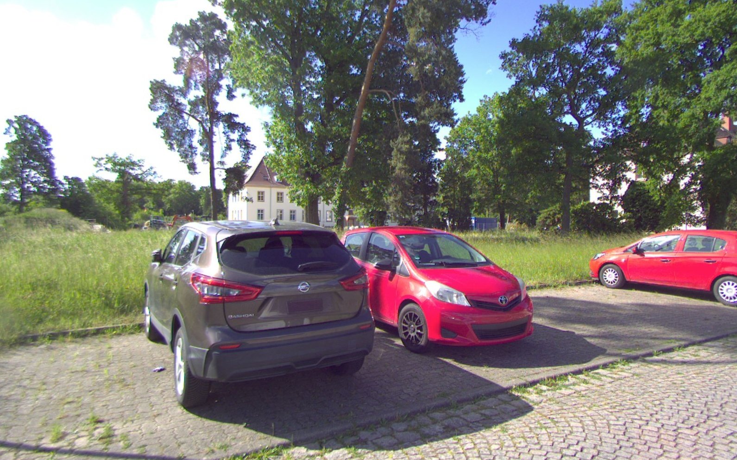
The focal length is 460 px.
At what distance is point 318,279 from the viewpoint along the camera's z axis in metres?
4.04

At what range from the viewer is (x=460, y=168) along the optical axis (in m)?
56.1

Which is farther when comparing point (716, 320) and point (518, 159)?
point (518, 159)

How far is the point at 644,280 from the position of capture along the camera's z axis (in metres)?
11.9

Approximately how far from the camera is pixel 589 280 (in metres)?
11.8

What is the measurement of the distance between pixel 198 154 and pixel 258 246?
45.6 m

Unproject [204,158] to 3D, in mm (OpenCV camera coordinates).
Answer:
(-16785, -7095, 46577)

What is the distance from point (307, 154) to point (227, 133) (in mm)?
19719

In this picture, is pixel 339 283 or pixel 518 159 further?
pixel 518 159

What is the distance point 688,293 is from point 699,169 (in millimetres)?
29086

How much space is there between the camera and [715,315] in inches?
305

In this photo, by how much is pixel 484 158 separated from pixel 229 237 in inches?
2113

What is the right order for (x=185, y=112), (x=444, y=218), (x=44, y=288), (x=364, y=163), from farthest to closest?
(x=444, y=218) > (x=185, y=112) > (x=364, y=163) > (x=44, y=288)

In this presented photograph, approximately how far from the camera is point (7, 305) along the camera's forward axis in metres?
6.76

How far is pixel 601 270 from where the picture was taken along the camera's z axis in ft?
37.8

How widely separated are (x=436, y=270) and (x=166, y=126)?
44509 millimetres

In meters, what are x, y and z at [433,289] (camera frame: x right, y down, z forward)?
(0.78, 0.69, 5.49)

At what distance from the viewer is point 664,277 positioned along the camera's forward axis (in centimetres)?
1029

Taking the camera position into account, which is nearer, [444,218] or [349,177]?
[349,177]

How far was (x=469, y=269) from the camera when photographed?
5.90 metres

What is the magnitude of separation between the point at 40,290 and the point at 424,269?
597cm

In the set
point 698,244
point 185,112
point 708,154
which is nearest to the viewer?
point 698,244

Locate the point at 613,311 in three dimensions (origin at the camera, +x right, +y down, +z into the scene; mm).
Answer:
(4311, 1377, 8049)
